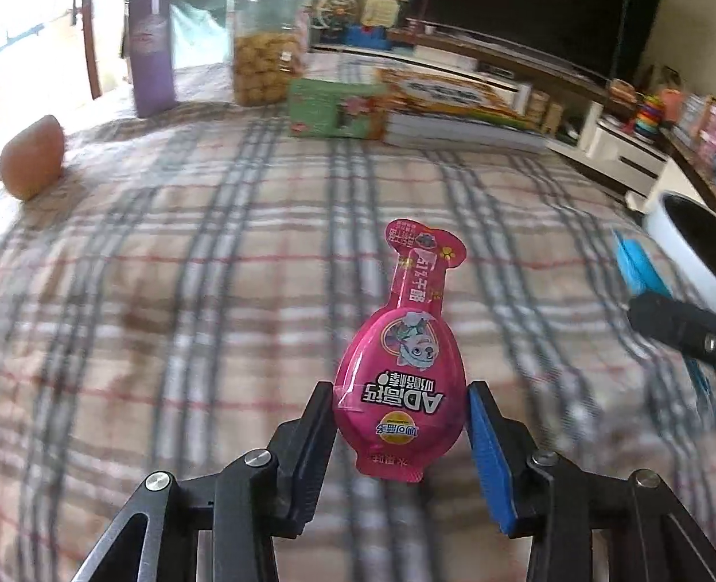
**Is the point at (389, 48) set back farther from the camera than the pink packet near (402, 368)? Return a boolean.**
true

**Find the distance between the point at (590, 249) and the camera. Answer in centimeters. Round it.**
19 cm

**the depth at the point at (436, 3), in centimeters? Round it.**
128 cm

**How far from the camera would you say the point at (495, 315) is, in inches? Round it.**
6 in

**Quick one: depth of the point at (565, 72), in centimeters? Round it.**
120 cm

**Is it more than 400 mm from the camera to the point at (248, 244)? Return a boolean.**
false

